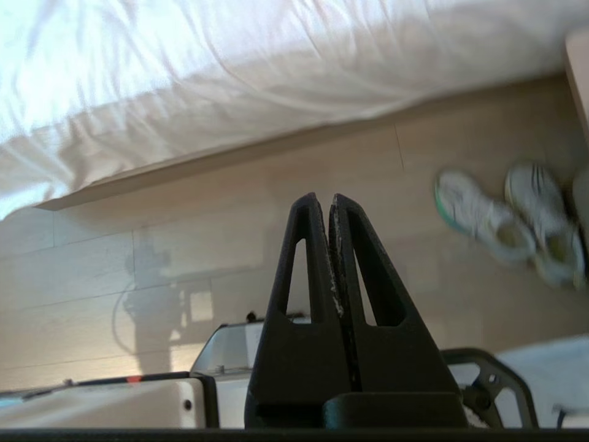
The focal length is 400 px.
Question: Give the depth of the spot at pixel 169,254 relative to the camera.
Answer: I'd estimate 129.4 centimetres.

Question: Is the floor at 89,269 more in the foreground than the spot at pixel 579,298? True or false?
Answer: False.

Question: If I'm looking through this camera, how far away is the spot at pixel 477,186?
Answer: It's 98.5 centimetres away.

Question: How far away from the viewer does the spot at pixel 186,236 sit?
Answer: Looks like 127.8 centimetres.

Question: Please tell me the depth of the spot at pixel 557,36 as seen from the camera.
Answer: The depth is 59.8 centimetres.

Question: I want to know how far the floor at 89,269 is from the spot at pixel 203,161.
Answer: Just about 57.2 centimetres.

